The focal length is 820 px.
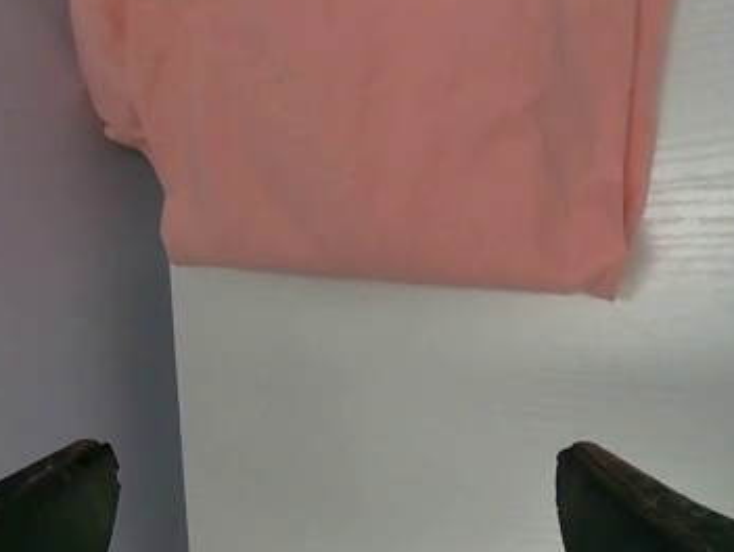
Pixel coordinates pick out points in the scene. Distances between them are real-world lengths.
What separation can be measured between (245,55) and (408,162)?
0.083 m

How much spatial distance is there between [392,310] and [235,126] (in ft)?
0.328

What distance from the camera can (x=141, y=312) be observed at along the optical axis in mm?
436

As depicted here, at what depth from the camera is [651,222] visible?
0.993 ft

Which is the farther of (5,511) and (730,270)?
(730,270)

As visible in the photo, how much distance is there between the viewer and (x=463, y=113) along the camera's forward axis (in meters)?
0.295

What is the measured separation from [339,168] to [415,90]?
0.041 meters

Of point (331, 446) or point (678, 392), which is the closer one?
point (678, 392)

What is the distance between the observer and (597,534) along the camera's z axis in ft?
0.395

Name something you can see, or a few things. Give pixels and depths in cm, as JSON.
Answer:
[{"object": "pink shirt", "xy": [377, 78], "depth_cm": 30.9}]

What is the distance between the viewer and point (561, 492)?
142 millimetres

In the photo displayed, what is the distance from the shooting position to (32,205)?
381mm

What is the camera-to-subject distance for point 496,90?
29.0 cm

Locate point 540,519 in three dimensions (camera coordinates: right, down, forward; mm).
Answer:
(70, 99, 323)

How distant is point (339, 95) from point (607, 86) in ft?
0.318

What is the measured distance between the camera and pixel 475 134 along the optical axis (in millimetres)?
294

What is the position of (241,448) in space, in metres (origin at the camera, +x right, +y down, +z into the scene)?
(-0.061, 0.084, 0.390)
